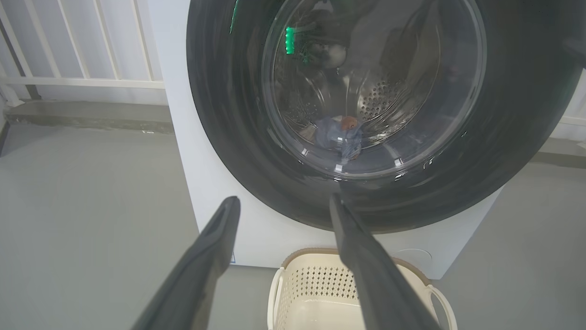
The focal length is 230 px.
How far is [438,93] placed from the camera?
355 millimetres

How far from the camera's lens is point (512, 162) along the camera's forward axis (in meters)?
0.332

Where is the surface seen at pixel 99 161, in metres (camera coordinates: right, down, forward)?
(-0.885, -0.015, 1.031)

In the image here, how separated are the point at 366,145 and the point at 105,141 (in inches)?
54.85

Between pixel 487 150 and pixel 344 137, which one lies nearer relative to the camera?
pixel 487 150

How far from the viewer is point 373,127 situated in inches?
17.34

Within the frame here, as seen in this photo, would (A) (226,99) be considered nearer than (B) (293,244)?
Yes

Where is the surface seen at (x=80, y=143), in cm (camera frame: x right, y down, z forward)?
(-112.8, -11.6, 118.6)

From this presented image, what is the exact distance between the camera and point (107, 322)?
0.453 meters

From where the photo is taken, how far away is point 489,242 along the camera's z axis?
0.705 metres

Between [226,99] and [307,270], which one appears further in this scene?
[307,270]

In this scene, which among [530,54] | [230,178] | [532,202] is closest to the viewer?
[530,54]

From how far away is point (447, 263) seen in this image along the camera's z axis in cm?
52.7

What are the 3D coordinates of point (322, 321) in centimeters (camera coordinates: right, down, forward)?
(6.6, 34.8, 48.9)

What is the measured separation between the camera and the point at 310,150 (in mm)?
440

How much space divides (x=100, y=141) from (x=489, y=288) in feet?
5.731

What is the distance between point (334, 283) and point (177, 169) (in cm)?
80.6

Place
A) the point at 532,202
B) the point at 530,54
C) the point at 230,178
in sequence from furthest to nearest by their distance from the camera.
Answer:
the point at 532,202 > the point at 230,178 > the point at 530,54

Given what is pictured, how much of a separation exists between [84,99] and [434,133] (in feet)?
5.984

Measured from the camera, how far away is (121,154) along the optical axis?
1.105 metres

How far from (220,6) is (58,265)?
75.6 centimetres

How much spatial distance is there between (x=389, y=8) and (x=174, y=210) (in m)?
0.796

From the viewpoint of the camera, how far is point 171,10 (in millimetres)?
305
